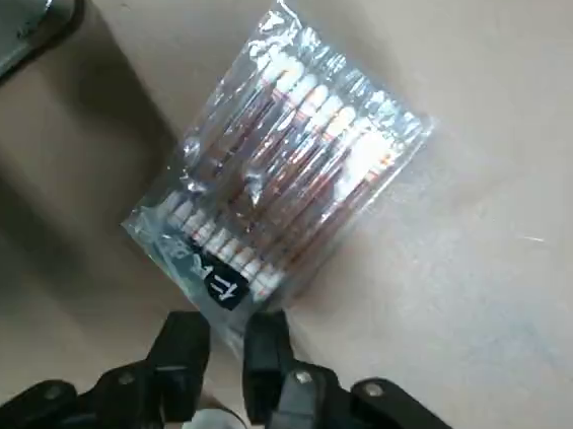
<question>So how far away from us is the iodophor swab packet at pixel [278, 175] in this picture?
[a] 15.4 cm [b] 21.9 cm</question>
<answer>a</answer>
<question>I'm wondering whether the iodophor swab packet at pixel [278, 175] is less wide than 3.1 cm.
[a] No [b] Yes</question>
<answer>a</answer>
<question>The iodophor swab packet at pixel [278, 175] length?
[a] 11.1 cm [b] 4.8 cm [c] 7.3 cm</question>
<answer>a</answer>
